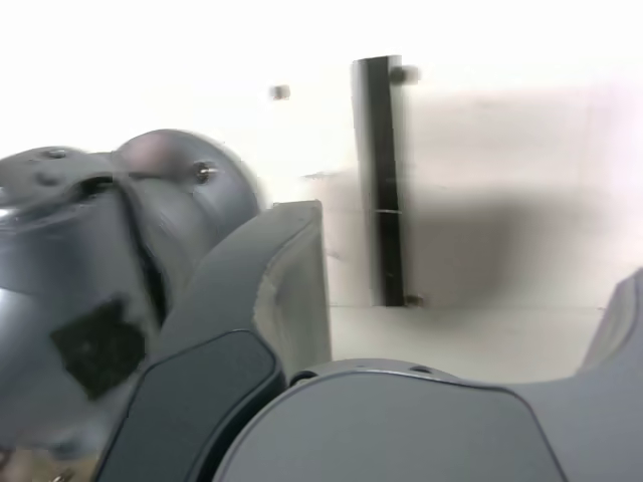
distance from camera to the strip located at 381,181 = 0.22m
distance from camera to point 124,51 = 0.21m
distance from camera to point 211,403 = 0.06m
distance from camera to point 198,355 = 0.07m
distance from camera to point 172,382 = 0.07m
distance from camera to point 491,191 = 0.21m
